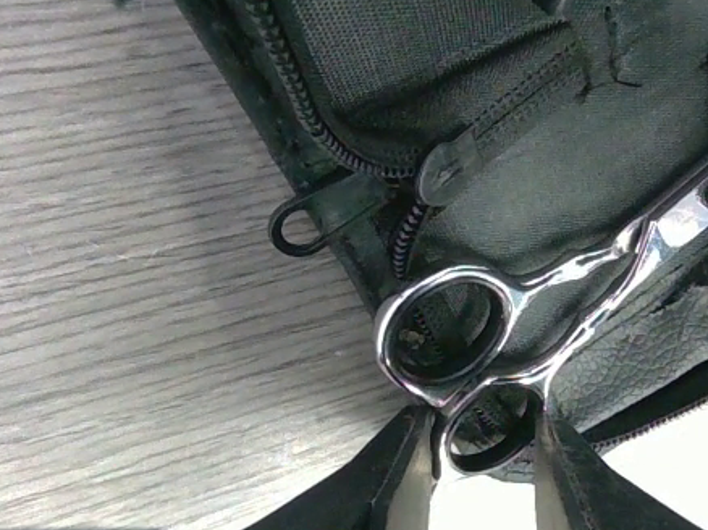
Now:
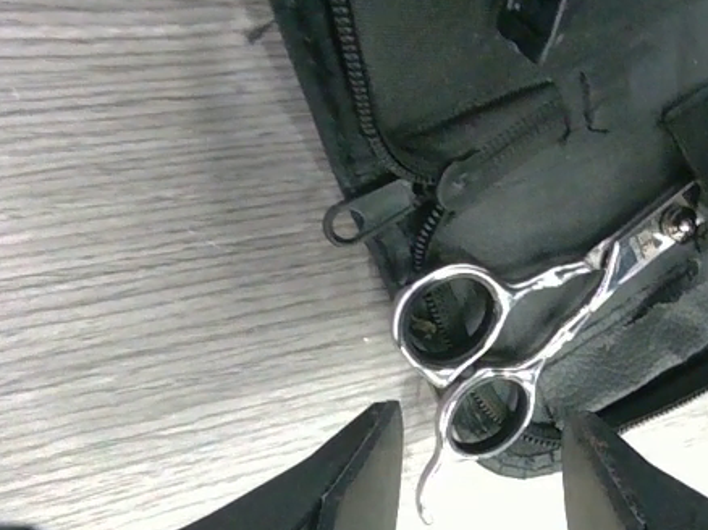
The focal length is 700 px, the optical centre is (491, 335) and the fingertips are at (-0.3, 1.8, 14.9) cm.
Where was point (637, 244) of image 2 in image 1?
[674, 224]
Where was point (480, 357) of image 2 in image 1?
[485, 367]
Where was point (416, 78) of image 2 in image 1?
[378, 34]
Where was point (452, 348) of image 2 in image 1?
[446, 360]
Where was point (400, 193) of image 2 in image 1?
[368, 184]
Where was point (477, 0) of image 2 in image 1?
out of view
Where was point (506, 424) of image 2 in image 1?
[512, 431]
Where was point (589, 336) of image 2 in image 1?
[610, 327]
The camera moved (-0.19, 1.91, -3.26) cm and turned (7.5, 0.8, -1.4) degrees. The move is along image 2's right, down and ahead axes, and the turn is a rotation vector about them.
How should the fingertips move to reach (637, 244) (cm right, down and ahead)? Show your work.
In image 1: (674, 224)
Lens distortion: small
With the camera's turn undone = (674, 224) rotated by (-7.5, -0.8, 1.4) degrees = (663, 321)
Shift in y = 321 - 244 = 77 px
Pixels from centre = 321 - 335 = -14 px
Depth = (focal length * move down - pixels from centre * move ahead) / shift = (700 * 1.91 - (-14) * (-3.26)) / 77 = (1337 - 45.64) / 77 = 1291.36 / 77 = 16.8 cm
Right of the camera = (x - centre x) * depth / focal length = (637 - 491) * 16.8 / 700 = 3.5 cm
Down from the camera = (y - centre y) * depth / focal length = (244 - 335) * 16.8 / 700 = -2.2 cm
Offset = (right, down, depth) - fingertips = (3.5, -2.2, 16.8) - (-0.3, 1.8, 14.9) = (3.8, -4.0, 1.9) cm
Would the fingertips close on that exact spot? no
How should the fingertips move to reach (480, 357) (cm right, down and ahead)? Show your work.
In image 1: (485, 367)
Lens distortion: small
With the camera's turn undone = (485, 367) rotated by (-7.5, -0.8, 1.4) degrees = (473, 460)
Shift in y = 460 - 357 = 103 px
Pixels from centre = 460 - 335 = 125 px
Depth = (focal length * move down - pixels from centre * move ahead) / shift = (700 * 1.91 - 125 * (-3.26)) / 103 = (1337 - (-407.5)) / 103 = 1744.5 / 103 = 16.9 cm
Right of the camera = (x - centre x) * depth / focal length = (480 - 491) * 16.9 / 700 = -0.3 cm
Down from the camera = (y - centre y) * depth / focal length = (357 - 335) * 16.9 / 700 = 0.5 cm
Offset = (right, down, depth) - fingertips = (-0.3, 0.5, 16.9) - (-0.3, 1.8, 14.9) = (0.0, -1.3, 2.0) cm
Would the fingertips close on that exact spot? no
